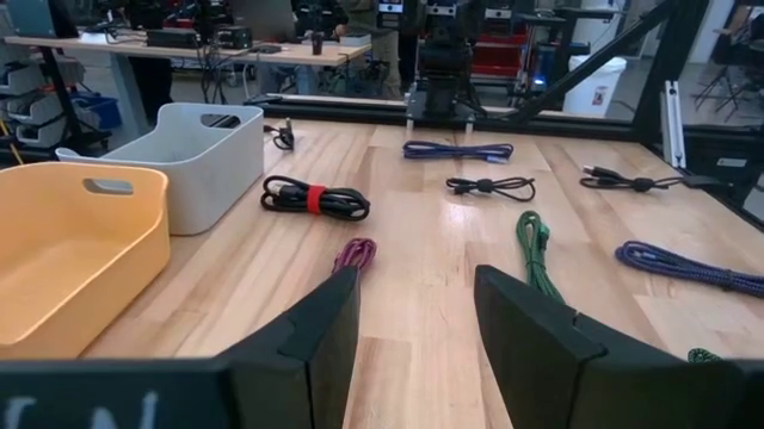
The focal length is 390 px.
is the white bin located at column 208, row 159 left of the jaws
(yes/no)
yes

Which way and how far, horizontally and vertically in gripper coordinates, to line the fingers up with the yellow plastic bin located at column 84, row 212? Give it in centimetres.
left 28.9 centimetres / down 6.1 centimetres

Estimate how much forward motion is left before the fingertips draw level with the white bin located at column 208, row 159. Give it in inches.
around 10.5 inches

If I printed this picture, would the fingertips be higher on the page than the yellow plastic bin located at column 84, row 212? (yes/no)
no

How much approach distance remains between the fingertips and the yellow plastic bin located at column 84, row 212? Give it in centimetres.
around 23.5 centimetres

